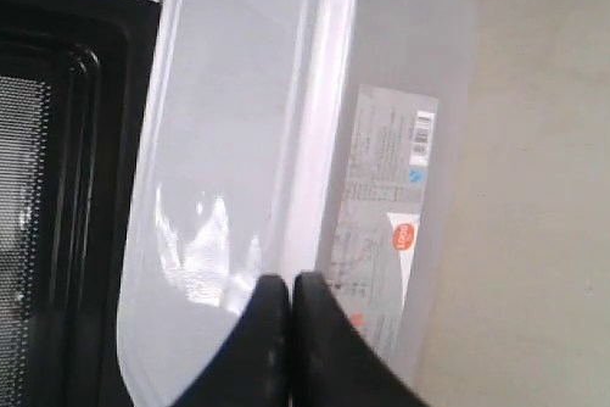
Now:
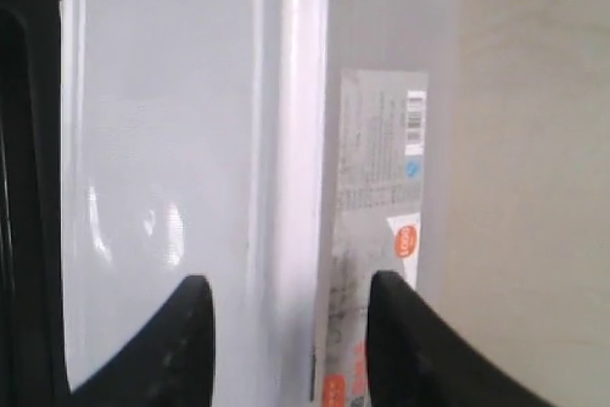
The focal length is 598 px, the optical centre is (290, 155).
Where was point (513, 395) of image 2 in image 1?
on the gripper
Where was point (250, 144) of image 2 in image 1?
[281, 136]
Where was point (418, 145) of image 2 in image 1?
[422, 157]
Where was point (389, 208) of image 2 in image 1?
[390, 205]
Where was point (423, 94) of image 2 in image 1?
[431, 115]
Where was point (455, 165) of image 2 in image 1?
[462, 184]
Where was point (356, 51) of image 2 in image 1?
[373, 72]
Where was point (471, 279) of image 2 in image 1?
[464, 284]
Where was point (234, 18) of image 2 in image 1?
[282, 38]
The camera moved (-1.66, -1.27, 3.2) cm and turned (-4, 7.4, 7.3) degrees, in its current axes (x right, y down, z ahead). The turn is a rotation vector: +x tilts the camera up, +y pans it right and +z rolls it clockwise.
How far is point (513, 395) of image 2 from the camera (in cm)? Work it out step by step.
Match in image 1: it moves with the camera, so can't triangulate
Estimated depth ≈ 7.5 cm
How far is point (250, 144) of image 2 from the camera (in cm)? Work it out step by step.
Match in image 1: (281, 136)
Lens distortion: small
With the camera's turn undone = (281, 136) rotated by (4, -7.4, -7.3) degrees = (198, 100)
Parallax in x = 198 - 250 = -52 px
Pixels from centre = 198 - 290 = -92 px
Depth = (focal length × move right - pixels from centre × move ahead) / parallax = (598 × (-1.66) - (-92) × 3.2) / (-52) = (-992.68 - (-294.4)) / (-52) = -698.28 / (-52) = 13.4 cm
